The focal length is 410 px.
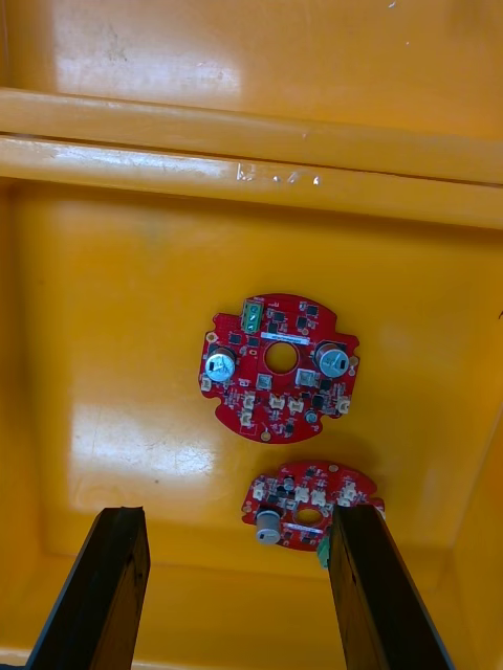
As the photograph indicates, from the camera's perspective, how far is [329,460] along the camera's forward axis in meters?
0.273

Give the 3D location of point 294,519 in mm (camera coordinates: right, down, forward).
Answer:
(37, 134, 282)

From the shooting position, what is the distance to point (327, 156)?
0.153 meters

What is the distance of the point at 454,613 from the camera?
0.287 metres

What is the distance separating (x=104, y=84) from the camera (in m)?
0.206

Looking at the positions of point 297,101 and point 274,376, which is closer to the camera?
point 297,101

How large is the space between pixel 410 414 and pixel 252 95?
207 millimetres

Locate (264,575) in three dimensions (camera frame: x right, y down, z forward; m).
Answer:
(0.018, 0.190, 0.310)

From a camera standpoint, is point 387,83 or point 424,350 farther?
point 424,350

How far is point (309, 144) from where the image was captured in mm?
152

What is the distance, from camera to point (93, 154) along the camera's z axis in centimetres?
15.6

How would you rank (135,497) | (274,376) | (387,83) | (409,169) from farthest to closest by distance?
(135,497) → (274,376) → (387,83) → (409,169)

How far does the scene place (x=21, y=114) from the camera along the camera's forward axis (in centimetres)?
15.1

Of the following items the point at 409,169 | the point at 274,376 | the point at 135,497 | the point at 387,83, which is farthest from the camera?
the point at 135,497

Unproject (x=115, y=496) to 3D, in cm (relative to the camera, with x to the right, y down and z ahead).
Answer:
(-9.0, 12.3, 29.3)

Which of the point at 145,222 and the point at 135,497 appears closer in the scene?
the point at 145,222

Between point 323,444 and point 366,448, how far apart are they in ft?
0.093

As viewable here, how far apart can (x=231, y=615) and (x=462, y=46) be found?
0.369 metres

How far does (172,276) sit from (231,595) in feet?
0.775

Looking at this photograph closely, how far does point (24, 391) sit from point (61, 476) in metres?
0.071

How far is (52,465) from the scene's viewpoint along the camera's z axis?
28.6 centimetres

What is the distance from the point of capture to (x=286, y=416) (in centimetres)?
24.7

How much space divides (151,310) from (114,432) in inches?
3.61
